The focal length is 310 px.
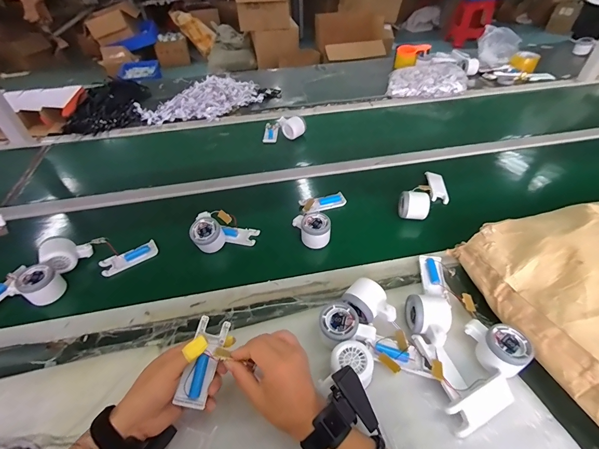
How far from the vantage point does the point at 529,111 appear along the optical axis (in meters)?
1.383

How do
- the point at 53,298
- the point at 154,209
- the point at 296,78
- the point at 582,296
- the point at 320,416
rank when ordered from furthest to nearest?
1. the point at 296,78
2. the point at 154,209
3. the point at 53,298
4. the point at 582,296
5. the point at 320,416

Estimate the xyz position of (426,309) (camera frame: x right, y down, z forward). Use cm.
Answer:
(19.3, 12.9, 47.5)

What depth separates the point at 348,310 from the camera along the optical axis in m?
0.477

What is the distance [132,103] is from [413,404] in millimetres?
1189

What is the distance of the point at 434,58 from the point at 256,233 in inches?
43.55

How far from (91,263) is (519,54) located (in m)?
1.624

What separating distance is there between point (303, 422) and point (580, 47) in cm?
184.5

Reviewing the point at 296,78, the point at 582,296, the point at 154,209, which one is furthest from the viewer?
the point at 296,78

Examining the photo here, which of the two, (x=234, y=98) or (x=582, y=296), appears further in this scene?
(x=234, y=98)

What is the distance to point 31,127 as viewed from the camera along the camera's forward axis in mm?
977

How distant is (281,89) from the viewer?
1180mm

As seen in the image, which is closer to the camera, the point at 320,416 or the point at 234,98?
the point at 320,416

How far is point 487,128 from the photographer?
1.490 metres

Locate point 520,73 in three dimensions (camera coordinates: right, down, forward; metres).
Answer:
(0.839, -0.574, 1.190)

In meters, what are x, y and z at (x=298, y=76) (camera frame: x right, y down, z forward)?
(-0.005, -0.591, 1.253)

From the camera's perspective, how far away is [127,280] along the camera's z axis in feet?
1.988

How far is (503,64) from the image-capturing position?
125.2cm

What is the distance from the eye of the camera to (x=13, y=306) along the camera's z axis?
570 mm

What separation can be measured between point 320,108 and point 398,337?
829 millimetres

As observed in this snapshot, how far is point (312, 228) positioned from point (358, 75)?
918 millimetres

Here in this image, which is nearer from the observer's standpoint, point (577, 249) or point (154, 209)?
point (577, 249)

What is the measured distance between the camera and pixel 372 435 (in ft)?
1.218
